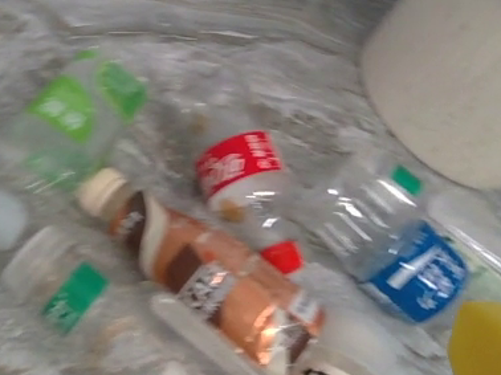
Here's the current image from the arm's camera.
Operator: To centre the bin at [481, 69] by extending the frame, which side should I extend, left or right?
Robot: right
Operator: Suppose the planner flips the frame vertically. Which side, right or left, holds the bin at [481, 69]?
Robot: right
